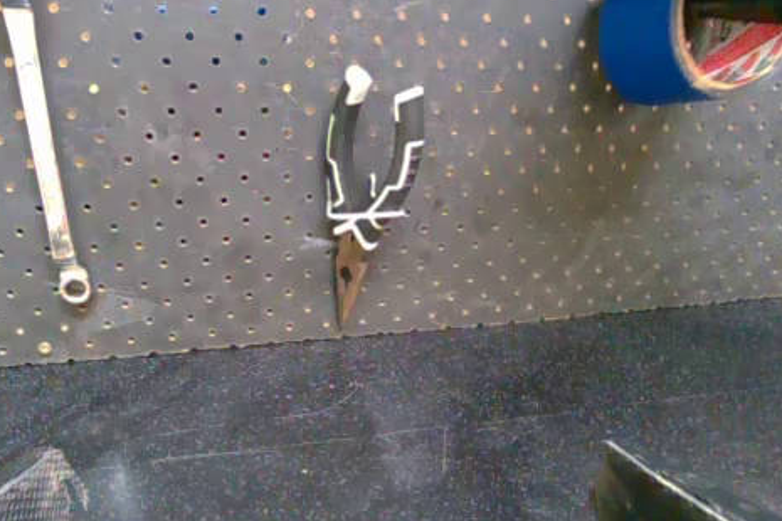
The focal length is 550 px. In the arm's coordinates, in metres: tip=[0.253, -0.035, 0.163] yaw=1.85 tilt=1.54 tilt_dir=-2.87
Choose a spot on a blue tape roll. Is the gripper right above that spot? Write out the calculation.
Blue tape roll: pixel (675, 49)
Going straight down, the gripper lands: below the image
Offset right in the image ~ 0.172 m
Offset up in the image ~ 0.256 m
Image right, in the arm's axes = (cos(yaw), sin(yaw)) = (cos(1.85), sin(1.85)) = (-0.276, 0.961)
Image up, in the arm's axes = (-sin(yaw), cos(yaw)) = (-0.961, -0.276)
Move = offset right * image right + offset up * image up = 0.172 * (-0.276, 0.961) + 0.256 * (-0.961, -0.276) = (-0.293, 0.095) m
New position = tip + move = (0.253, -0.035) + (-0.293, 0.095) = (-0.040, 0.060) m
Length of the move = sqrt((-0.293)**2 + 0.095**2) = 0.308 m
Lined up (within 0.02 m)? 0.308 >= 0.02, so no
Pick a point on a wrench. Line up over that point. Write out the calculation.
Wrench: pixel (41, 142)
Going straight down, the gripper lands: below the image
Offset right in the image ~ -0.159 m
Offset up in the image ~ 0.208 m
Image right, in the arm's axes = (cos(yaw), sin(yaw)) = (cos(1.85), sin(1.85)) = (-0.276, 0.961)
Image up, in the arm's axes = (-sin(yaw), cos(yaw)) = (-0.961, -0.276)
Move = offset right * image right + offset up * image up = -0.159 * (-0.276, 0.961) + 0.208 * (-0.961, -0.276) = (-0.156, -0.210) m
New position = tip + move = (0.253, -0.035) + (-0.156, -0.210) = (0.097, -0.245) m
Length of the move = sqrt((-0.156)**2 + (-0.210)**2) = 0.262 m
Lined up to begin with (within 0.02 m)? 0.262 >= 0.02, so no
